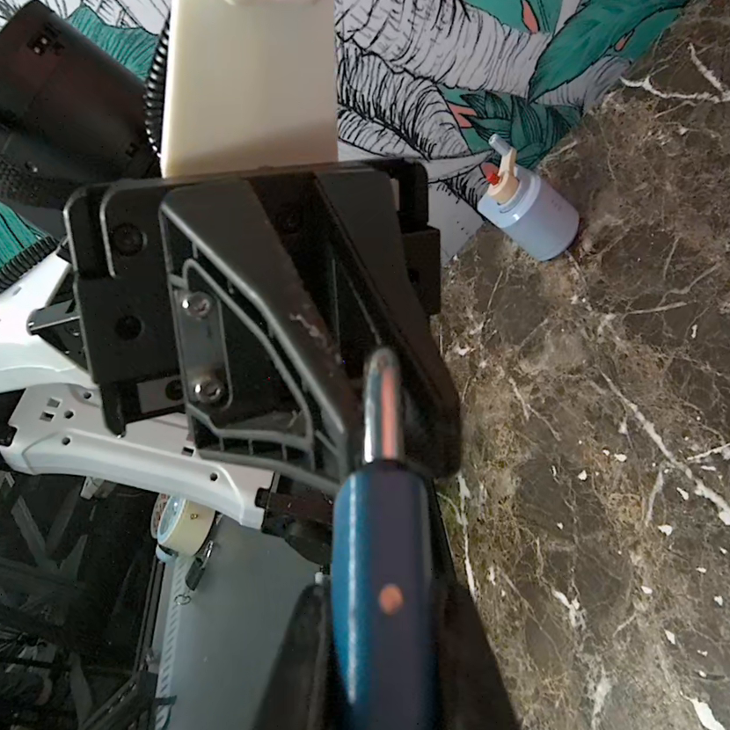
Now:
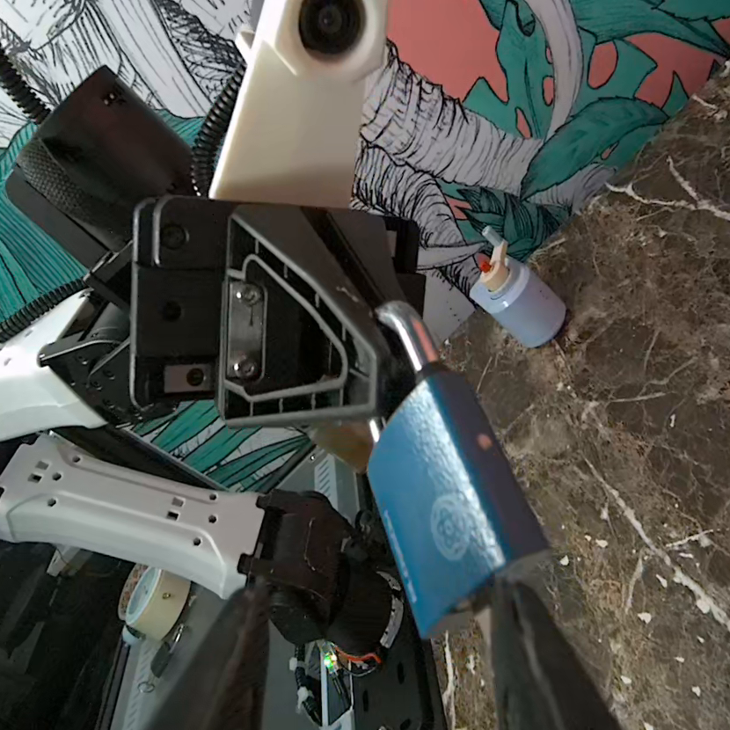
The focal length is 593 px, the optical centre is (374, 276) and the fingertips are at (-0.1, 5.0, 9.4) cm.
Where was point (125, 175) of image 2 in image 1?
[75, 134]
